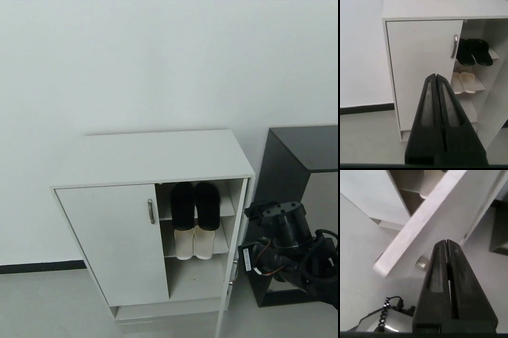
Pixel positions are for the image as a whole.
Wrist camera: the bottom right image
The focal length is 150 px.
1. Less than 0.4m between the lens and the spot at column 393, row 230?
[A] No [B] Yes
[A]
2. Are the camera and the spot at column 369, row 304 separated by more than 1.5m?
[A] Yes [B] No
[B]
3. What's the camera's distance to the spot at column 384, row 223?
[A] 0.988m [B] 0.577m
[A]
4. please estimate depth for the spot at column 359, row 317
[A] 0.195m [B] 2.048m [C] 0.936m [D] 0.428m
[C]
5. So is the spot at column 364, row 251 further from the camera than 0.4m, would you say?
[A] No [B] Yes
[B]
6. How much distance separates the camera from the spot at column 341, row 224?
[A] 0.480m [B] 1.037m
[B]
